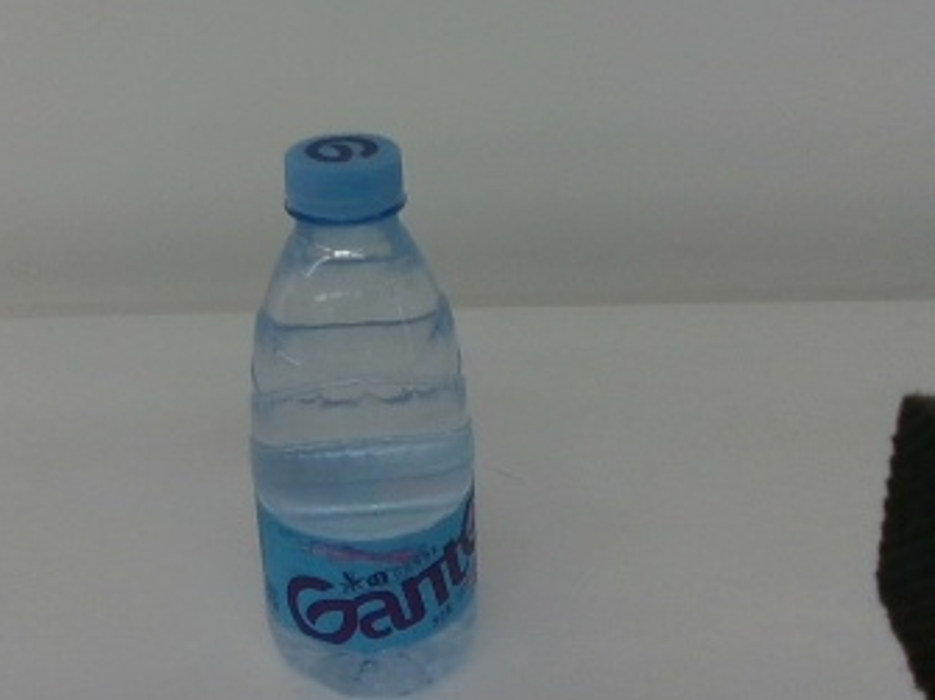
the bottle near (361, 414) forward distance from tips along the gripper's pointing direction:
19.3 centimetres
